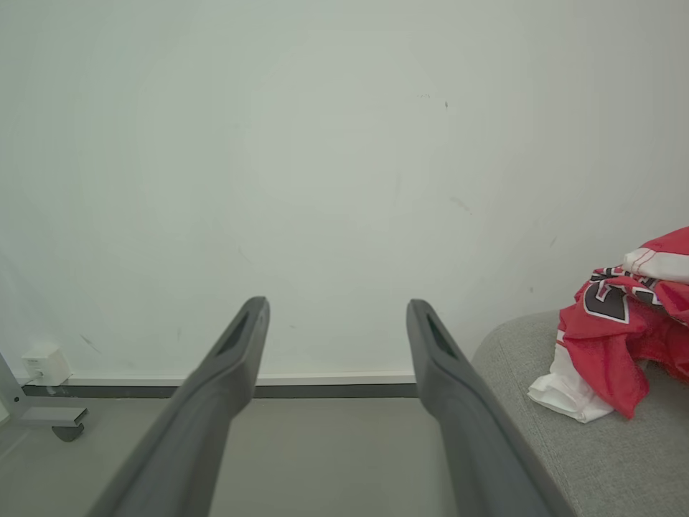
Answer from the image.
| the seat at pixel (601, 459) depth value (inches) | 9.5 |
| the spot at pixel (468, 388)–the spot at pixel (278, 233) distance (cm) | 64.0 |
